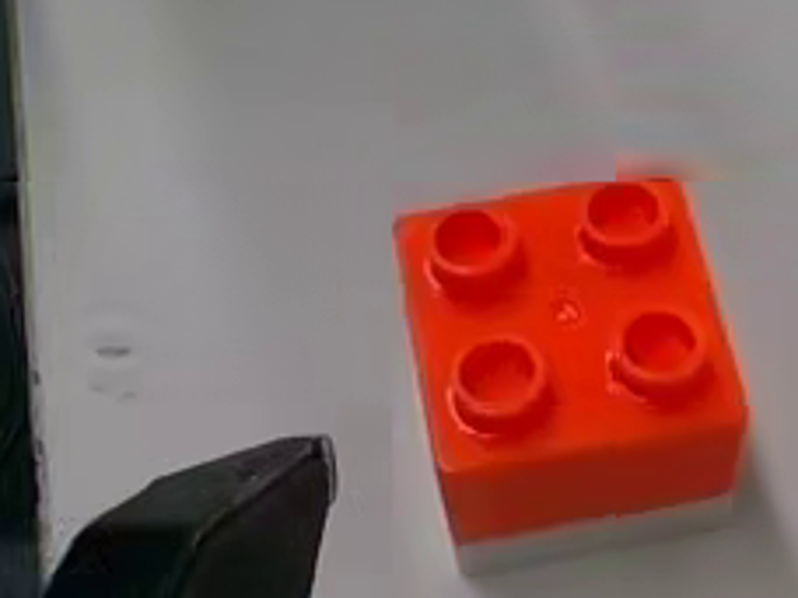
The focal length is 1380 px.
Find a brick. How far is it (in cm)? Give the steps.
Location: (568, 365)
Endpoints: (544, 190), (607, 523)
Apparent size = sqrt((607 - 544)^2 + (523 - 190)^2) = 339 px
Physical size: about 3.6 cm
Depth = focal length * physical size / apparent size = 1380 * 3.6 / 339 = 14.7 cm
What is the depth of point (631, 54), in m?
0.197
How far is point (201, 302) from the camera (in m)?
0.178
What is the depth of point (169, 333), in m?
0.176
